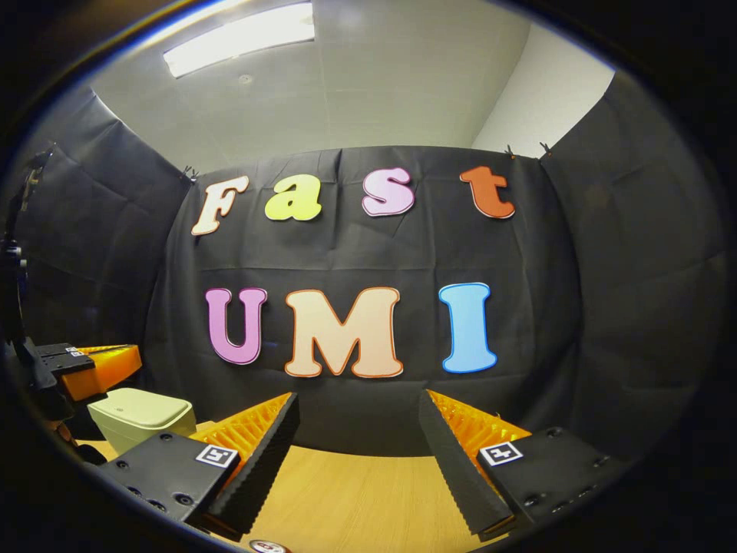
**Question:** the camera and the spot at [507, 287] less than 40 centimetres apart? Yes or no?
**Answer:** No

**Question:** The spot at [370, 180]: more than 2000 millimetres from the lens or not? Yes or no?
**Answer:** No

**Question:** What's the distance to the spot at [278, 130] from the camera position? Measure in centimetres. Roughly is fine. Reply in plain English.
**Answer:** The spot at [278, 130] appears at a camera distance of 205 centimetres.

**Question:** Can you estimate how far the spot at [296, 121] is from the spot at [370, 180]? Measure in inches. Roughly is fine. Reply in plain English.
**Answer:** The direct distance between the spot at [370, 180] and the spot at [296, 121] works out to 74 inches.

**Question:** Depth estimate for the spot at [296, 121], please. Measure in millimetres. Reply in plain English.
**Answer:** From the viewpoint of this photo, the spot at [296, 121] is 1965 millimetres away.

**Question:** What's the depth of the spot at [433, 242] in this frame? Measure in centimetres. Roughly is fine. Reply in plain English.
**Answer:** The camera sees the spot at [433, 242] at a depth of 79 centimetres.

